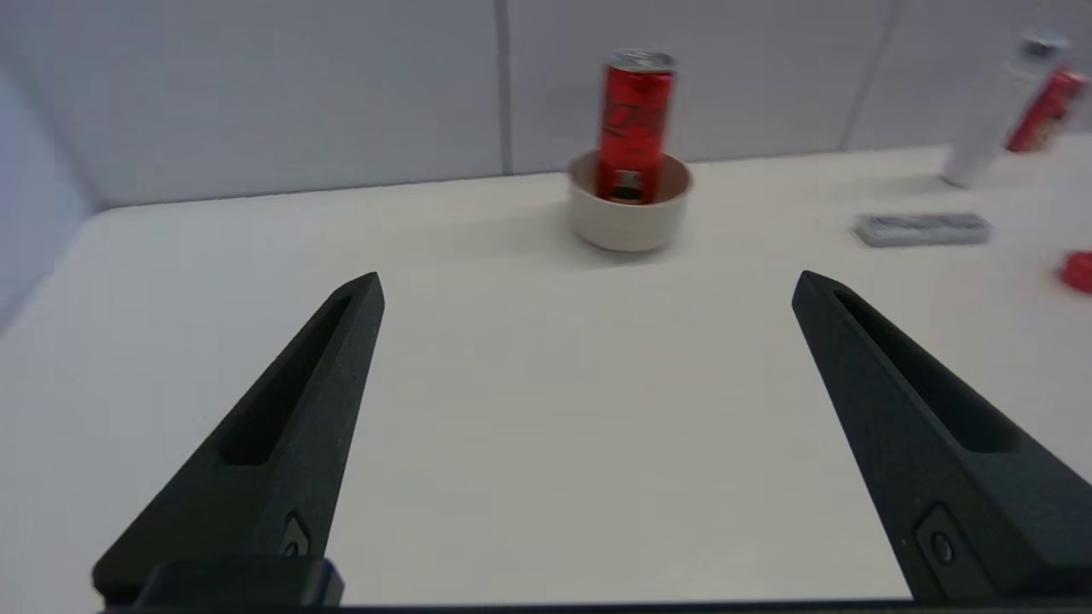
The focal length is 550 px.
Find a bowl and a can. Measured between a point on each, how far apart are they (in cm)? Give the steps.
Bowl: pixel (629, 222), depth ≈ 46.7 cm
Can: pixel (636, 110), depth ≈ 44.3 cm
Gap in the image plane ≈ 8.7 cm
Depth gap = 46.7 - 44.3 = 2.4 cm
Total distance = √(gap in the image plane² + depth gap²) = √(8.7² + 2.4²) = 9.0 cm
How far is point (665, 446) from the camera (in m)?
0.354
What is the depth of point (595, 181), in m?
0.522
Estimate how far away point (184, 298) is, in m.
0.456
